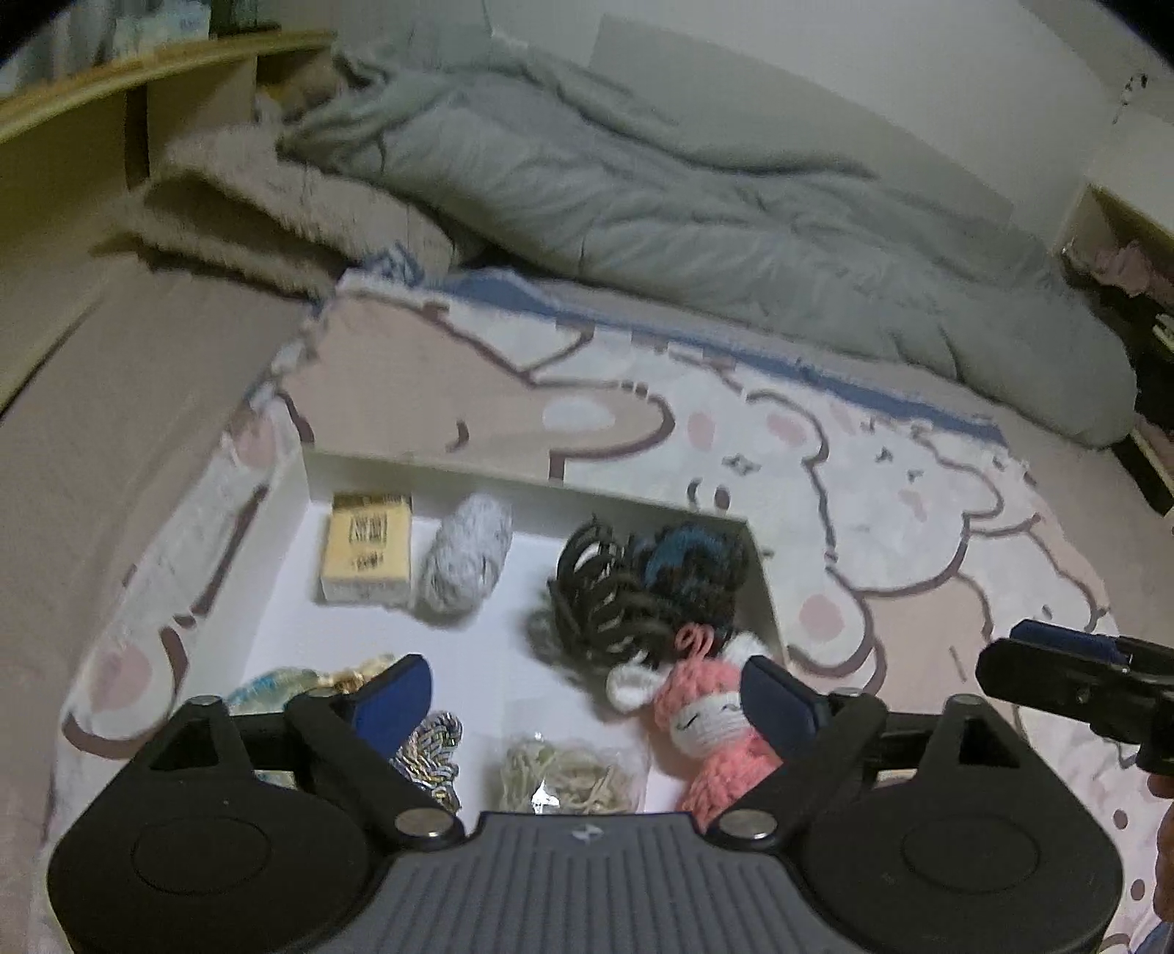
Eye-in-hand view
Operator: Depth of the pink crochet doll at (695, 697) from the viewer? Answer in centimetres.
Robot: About 27.4 centimetres
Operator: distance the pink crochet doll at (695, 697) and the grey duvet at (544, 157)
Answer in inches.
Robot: About 25.9 inches
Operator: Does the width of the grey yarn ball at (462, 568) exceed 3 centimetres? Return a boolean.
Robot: True
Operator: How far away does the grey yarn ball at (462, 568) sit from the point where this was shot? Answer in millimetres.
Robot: About 301 millimetres
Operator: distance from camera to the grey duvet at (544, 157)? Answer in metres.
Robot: About 0.582 metres
